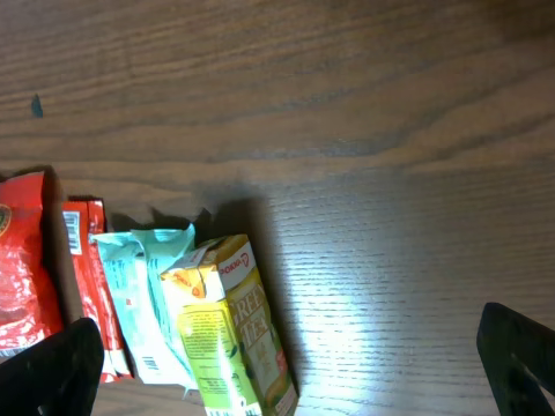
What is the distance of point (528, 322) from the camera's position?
3.15 inches

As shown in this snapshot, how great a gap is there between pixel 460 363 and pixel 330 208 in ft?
0.424

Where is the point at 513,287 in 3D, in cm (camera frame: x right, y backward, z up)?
(13.9, -21.7, -4.6)

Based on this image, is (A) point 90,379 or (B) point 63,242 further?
(B) point 63,242

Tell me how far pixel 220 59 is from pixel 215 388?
7.85 inches

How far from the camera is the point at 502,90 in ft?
0.642

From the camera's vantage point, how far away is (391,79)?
20.9 centimetres

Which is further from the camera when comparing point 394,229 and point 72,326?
point 394,229

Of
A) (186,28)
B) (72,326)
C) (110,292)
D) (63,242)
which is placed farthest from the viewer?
(63,242)

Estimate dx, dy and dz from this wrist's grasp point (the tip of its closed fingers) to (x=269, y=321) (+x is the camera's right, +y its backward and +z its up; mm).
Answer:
(-5, -158, -42)

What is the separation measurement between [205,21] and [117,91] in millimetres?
79

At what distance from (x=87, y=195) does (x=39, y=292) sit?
0.086 metres

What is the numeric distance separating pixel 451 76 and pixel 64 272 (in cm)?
31.5

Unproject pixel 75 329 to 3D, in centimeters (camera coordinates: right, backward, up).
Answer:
(-4.7, -8.7, -2.8)

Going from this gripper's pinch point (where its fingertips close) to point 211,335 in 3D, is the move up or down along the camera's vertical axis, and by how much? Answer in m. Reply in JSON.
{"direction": "down", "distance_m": 0.039}

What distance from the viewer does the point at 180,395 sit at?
307mm

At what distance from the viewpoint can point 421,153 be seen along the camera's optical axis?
0.214 metres

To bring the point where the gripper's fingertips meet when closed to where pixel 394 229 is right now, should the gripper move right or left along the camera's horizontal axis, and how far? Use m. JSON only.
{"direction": "right", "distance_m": 0.071}

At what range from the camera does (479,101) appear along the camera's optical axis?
200 millimetres

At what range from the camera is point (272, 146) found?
236mm

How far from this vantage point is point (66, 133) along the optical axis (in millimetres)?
276

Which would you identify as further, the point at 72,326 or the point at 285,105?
the point at 285,105

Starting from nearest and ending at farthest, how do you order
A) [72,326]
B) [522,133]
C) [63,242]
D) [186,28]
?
[72,326], [522,133], [186,28], [63,242]

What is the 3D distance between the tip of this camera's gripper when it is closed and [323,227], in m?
0.149

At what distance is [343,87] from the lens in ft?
0.711

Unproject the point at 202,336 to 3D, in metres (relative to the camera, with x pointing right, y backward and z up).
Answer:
(-0.043, -0.217, -0.074)

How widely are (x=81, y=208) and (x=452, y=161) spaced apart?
0.846 feet
